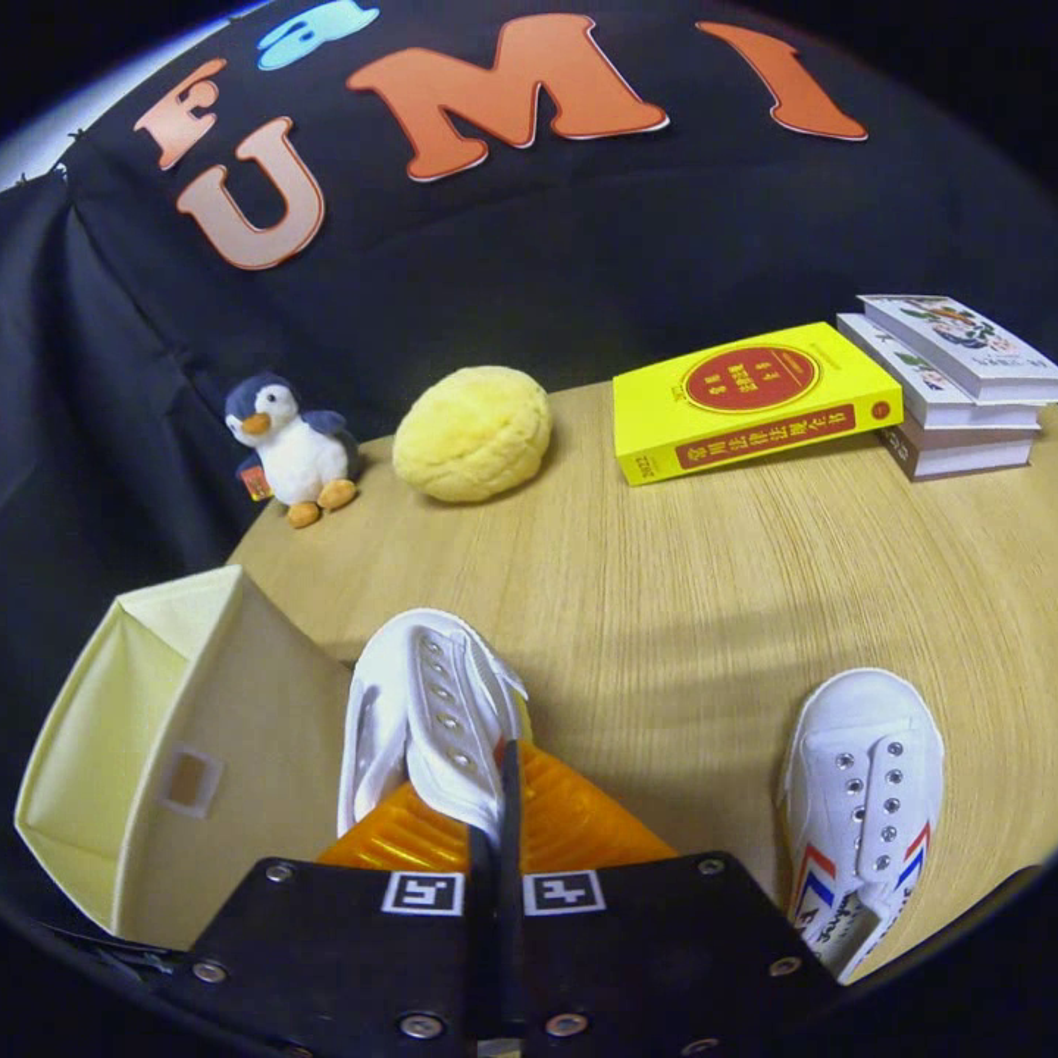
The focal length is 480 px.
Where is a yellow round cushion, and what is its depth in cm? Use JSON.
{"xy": [473, 428], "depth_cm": 42.3}
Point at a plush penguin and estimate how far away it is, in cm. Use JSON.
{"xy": [304, 445], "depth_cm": 56.7}
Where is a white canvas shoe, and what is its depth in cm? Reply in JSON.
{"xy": [860, 788], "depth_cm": 12.7}
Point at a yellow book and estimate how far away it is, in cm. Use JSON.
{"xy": [761, 394], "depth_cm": 34.7}
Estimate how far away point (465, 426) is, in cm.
42.4
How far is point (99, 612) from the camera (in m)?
0.724
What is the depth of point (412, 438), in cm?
44.7
